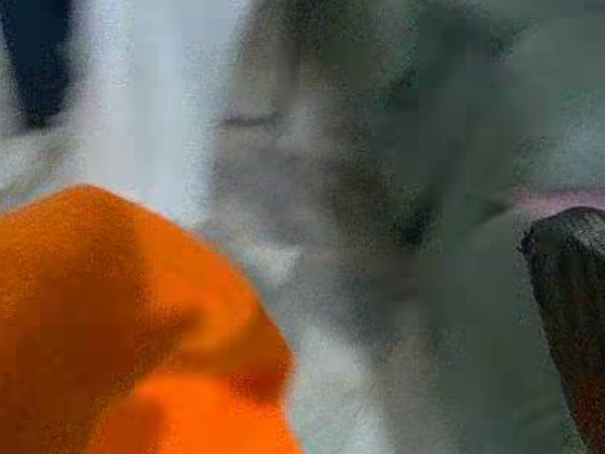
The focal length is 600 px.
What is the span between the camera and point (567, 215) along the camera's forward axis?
9.2 cm

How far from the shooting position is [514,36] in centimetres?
83.6

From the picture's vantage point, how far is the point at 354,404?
95.0cm

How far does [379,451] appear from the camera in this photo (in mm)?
916

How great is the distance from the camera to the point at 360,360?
100.0cm

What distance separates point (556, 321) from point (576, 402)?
0.01m

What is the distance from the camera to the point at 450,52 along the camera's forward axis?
948mm

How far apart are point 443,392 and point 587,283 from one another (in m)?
0.89

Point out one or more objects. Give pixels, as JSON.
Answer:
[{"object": "orange cloth", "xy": [25, 370]}]

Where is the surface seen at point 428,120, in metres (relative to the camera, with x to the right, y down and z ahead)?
(0.213, -0.180, 1.014)

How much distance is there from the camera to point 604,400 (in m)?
0.08

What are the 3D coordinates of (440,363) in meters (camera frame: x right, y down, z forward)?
(0.210, 0.208, 0.935)

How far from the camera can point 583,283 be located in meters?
0.08
